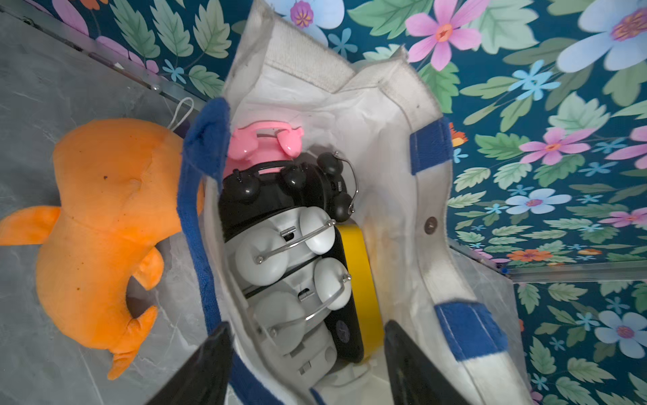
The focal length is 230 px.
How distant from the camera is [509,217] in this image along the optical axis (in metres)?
0.474

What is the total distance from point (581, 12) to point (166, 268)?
1.568 feet

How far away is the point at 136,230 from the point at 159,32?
0.821ft

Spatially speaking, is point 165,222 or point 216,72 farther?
point 216,72

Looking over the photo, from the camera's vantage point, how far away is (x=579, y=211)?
41.6 cm

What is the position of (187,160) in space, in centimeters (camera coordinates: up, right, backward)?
(1.9, -5.8, -10.4)

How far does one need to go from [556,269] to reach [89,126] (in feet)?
3.224

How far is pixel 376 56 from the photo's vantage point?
0.267 meters

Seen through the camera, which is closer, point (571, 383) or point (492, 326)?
point (492, 326)

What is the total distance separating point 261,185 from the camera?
218mm

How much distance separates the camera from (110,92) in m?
0.292

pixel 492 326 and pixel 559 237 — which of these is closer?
pixel 492 326

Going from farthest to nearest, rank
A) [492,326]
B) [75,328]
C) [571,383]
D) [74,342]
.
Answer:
1. [571,383]
2. [74,342]
3. [75,328]
4. [492,326]

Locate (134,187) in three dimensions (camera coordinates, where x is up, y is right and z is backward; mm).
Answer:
(13, -156, -198)

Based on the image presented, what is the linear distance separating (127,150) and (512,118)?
443mm

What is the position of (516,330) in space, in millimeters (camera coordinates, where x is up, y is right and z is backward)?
(-314, 540, -595)

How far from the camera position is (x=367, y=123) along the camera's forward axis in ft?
0.756

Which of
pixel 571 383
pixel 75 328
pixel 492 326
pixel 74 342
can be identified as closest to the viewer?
pixel 492 326

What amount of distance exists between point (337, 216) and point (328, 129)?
3.57 inches

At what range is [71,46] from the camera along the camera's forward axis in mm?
290

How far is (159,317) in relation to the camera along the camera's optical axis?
25.1 centimetres

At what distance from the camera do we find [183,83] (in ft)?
1.147

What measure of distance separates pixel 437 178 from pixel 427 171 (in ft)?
0.035
